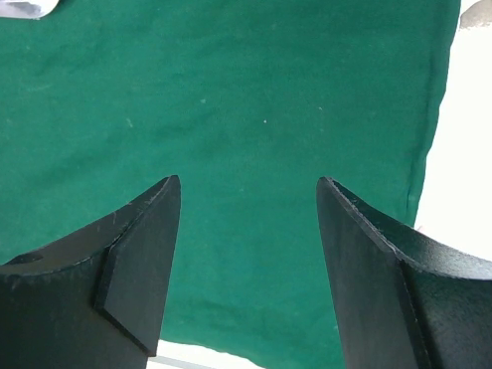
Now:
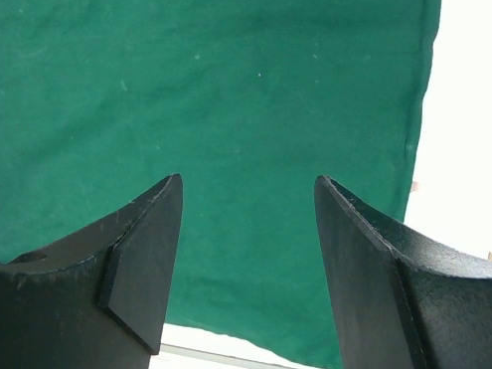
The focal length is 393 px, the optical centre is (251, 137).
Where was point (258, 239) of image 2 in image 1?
[261, 269]
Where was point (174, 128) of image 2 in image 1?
[179, 165]
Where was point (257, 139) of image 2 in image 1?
[262, 180]
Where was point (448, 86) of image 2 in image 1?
[453, 141]
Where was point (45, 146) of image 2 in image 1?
[51, 173]
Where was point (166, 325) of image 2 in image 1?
[168, 340]
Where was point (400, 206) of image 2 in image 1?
hidden
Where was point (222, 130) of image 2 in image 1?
[226, 170]
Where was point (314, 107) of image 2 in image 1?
[319, 154]
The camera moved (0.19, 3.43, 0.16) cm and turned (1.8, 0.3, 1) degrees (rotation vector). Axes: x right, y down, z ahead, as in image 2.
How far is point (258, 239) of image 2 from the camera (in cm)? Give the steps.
Match in image 1: (261, 269)
Lens distortion: small
With the camera's turn undone = (261, 269) rotated by (-1.8, -0.3, -1) degrees = (261, 283)
Parallax in y = 283 − 239 = 44 px
Pixels from centre = 283 − 137 = 146 px
Depth = (focal length × move down − pixels from centre × move ahead) ÷ parallax = (393 × 3.43 − 146 × 0.16) ÷ 44 = (1347.99 − 23.36) ÷ 44 = 1324.63 ÷ 44 = 30.1 cm
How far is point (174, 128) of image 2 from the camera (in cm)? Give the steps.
Match in image 1: (179, 165)
Lens distortion: small
With the camera's turn undone = (179, 165) rotated by (-1.8, -0.3, -1) degrees = (177, 179)
Parallax in y = 179 − 128 = 51 px
Pixels from centre = 179 − 137 = 42 px
Depth = (focal length × move down − pixels from centre × move ahead) ÷ parallax = (393 × 3.43 − 42 × 0.16) ÷ 51 = (1347.99 − 6.72) ÷ 51 = 1341.27 ÷ 51 = 26.3 cm
